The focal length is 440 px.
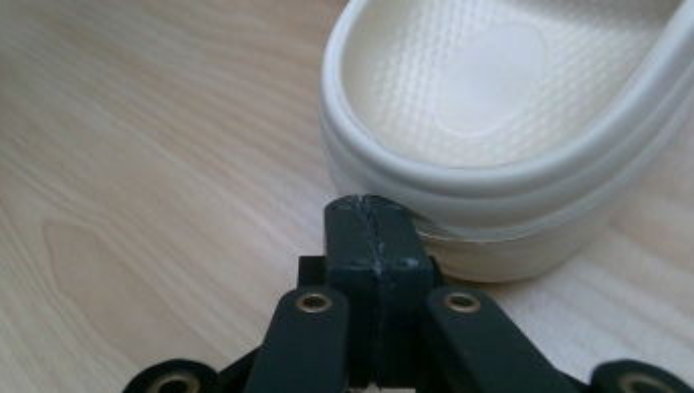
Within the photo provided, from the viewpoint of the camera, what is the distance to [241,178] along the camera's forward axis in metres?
0.167

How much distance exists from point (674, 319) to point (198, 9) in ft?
0.758

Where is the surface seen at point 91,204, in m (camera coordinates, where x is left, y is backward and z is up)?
(0.104, -0.173, -0.003)

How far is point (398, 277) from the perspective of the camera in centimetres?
7.6

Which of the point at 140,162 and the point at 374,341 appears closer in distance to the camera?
the point at 374,341

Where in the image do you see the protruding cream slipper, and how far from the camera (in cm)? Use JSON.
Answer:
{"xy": [505, 89], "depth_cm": 13.7}

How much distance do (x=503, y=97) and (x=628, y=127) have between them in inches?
1.90

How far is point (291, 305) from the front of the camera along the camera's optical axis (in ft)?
0.229

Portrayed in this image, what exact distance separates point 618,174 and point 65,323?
0.174m

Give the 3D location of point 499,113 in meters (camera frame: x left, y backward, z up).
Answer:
(-0.044, -0.130, 0.024)

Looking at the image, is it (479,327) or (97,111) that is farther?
(97,111)

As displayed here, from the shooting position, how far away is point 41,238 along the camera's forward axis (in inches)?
6.66

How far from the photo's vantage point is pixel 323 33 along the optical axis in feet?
0.644

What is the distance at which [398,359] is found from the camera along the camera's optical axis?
0.078m

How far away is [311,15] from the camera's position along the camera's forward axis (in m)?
0.204

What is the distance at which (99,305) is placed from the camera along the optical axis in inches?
5.92

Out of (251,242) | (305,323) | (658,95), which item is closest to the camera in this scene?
(305,323)

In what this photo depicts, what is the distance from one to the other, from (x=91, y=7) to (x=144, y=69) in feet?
0.235
